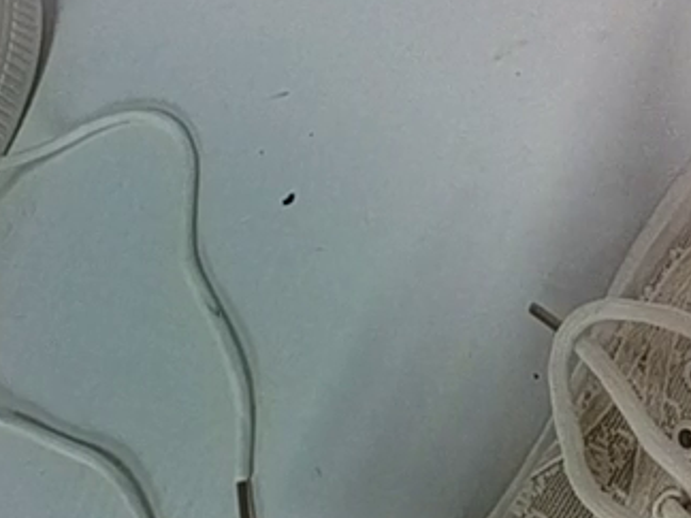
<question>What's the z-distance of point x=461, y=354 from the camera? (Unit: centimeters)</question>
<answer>Around 22.3 cm.</answer>
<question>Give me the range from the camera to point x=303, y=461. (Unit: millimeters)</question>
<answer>Around 222 mm.</answer>
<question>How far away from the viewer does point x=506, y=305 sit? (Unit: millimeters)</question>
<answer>Around 225 mm.</answer>
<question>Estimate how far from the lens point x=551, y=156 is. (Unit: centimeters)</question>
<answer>Around 23.8 cm.</answer>
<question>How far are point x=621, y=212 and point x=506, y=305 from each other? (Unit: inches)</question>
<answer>Around 2.0 in.</answer>
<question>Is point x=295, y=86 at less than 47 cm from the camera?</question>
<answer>Yes.</answer>
